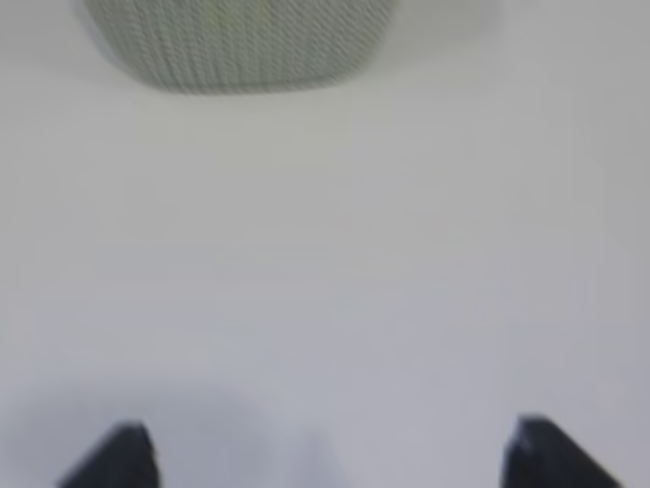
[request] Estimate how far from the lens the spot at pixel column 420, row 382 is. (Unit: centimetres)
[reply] Close to 34.2 centimeters.
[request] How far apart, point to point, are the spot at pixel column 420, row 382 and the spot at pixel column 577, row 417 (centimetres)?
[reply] The distance is about 5.9 centimeters.
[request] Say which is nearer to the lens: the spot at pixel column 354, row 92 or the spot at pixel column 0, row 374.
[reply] Pretty sure it's the spot at pixel column 0, row 374.
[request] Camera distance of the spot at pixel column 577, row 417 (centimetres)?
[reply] It's about 33.5 centimeters away.
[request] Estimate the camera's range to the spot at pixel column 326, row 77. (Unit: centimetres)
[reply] Roughly 42.2 centimeters from the viewpoint.
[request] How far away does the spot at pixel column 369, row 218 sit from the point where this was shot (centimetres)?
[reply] Maybe 38.4 centimeters.
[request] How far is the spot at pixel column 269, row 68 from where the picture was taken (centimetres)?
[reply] Close to 40.4 centimeters.
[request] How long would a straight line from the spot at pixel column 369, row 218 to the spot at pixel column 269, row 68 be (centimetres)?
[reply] The distance is about 8.2 centimeters.
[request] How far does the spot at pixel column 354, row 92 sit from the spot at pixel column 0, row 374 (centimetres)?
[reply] It's about 19.8 centimeters.
